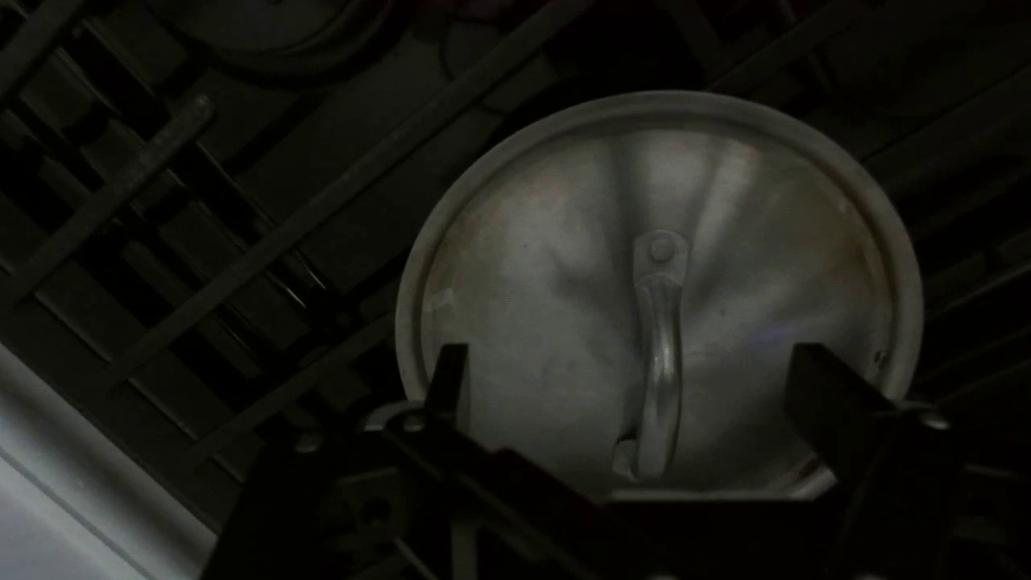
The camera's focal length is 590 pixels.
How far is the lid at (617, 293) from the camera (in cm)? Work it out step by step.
Physical size ≈ 17.1 cm
Endpoints: (399, 293), (920, 293)
Size in pixels = 920 − 399 = 521 px
Depth = focal length × physical size ÷ size in pixels = 590 × 17.1 ÷ 521 = 19.4 cm
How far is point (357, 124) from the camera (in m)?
0.225
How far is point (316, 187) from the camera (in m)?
0.234
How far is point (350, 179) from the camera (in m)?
0.211
